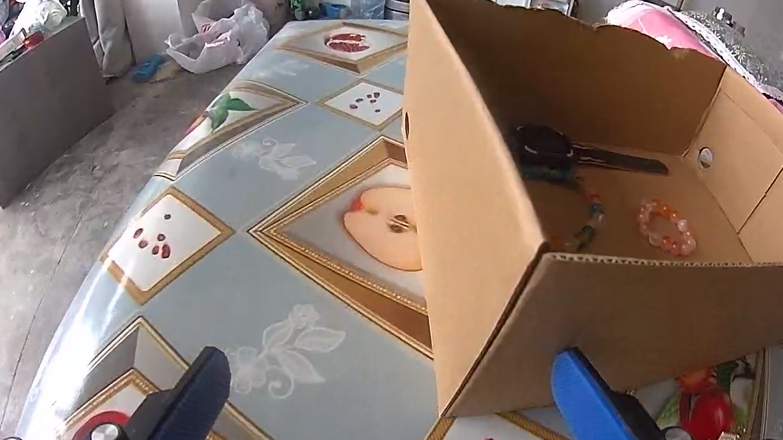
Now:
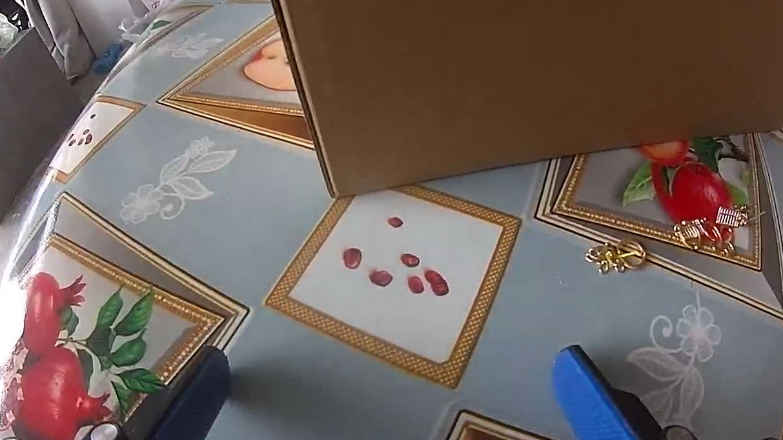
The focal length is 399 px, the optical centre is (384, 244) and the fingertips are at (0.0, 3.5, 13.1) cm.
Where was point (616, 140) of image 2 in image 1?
[661, 377]
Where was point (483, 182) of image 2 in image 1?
[560, 411]
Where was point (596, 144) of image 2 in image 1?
[646, 381]
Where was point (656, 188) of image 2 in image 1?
[680, 415]
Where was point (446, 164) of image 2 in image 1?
[540, 401]
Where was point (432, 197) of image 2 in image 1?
[522, 423]
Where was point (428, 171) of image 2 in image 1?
[526, 404]
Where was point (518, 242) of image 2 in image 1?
out of view
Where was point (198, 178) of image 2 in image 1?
[306, 356]
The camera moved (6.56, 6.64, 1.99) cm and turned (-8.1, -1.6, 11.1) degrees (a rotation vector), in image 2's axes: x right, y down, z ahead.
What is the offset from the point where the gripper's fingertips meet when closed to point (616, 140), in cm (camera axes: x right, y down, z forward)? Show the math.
Match in image 1: (661, 377)
Lens distortion: too large to triangulate
Depth ≈ 15.8 cm
Right of the camera ≈ 10.8 cm
Down from the camera ≈ -4.8 cm
From the fingertips = (right, down, depth) − fingertips = (10.8, -4.8, 15.8) − (0.0, 3.5, 13.1) = (10.8, -8.3, 2.7) cm
Between the fingers? no
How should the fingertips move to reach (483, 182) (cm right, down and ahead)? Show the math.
Match in image 1: (560, 411)
Lens distortion: too large to triangulate
Depth ≈ 16.1 cm
Right of the camera ≈ 4.2 cm
Down from the camera ≈ -2.6 cm
From the fingertips = (right, down, depth) − fingertips = (4.2, -2.6, 16.1) − (0.0, 3.5, 13.1) = (4.2, -6.1, 3.0) cm
Between the fingers? no
